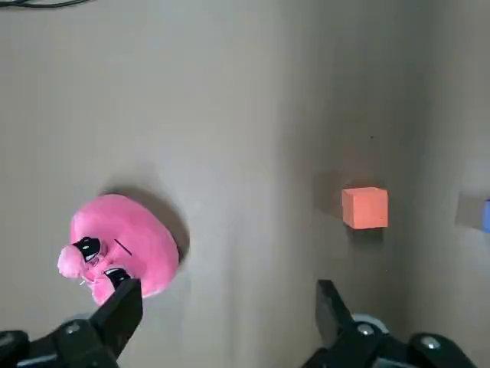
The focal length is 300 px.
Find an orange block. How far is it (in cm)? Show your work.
Location: (364, 205)
Endpoints: (343, 208), (387, 208)
Size in pixels = 387 - 343 = 44 px
True size ≈ 7.6 cm
Depth = focal length · true size / size in pixels = 300 · 7.6 / 44 = 51.8 cm
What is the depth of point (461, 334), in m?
0.60
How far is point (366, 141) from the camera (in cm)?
55.0
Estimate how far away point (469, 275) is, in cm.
58.3
